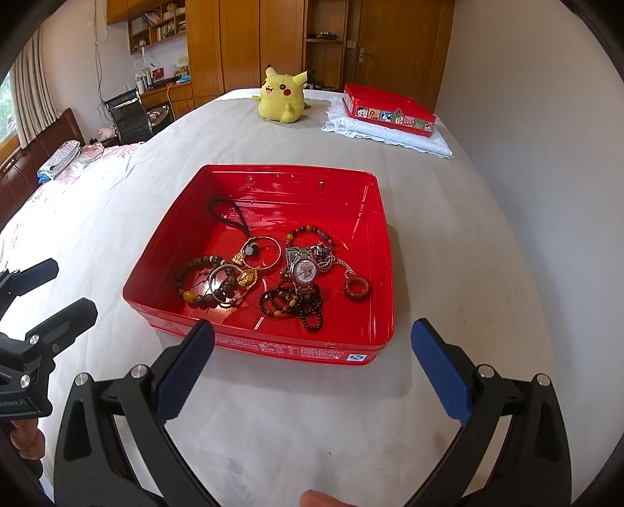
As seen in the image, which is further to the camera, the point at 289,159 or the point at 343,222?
the point at 289,159

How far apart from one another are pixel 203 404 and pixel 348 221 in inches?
11.55

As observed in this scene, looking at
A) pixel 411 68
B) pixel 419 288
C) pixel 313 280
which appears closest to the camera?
pixel 313 280

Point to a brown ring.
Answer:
[357,289]

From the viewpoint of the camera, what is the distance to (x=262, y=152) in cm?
46.1

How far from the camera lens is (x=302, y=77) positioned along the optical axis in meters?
0.478

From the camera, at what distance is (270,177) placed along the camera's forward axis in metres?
0.320

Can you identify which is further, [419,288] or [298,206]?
[298,206]

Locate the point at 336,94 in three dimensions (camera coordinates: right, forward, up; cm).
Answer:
(9.7, 84.5, 68.1)

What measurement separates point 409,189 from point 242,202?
0.963 feet

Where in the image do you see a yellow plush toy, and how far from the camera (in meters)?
[282,95], 0.500 meters

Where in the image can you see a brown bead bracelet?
(190,266)

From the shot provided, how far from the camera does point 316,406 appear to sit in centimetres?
18.6

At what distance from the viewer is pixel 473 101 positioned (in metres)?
1.196

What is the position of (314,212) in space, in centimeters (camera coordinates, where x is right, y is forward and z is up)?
(0.1, 34.2, 6.2)

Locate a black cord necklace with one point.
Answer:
(230, 215)

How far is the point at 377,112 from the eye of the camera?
532 mm

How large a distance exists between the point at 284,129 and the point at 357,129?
0.600 feet

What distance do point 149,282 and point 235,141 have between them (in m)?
0.408

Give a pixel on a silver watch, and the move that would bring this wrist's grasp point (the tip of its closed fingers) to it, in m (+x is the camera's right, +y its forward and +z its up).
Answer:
[302, 270], offset (-0.012, 0.111, 0.021)

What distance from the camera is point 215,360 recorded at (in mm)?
207

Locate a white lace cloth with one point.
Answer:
(390, 134)

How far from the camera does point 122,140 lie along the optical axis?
1.594m
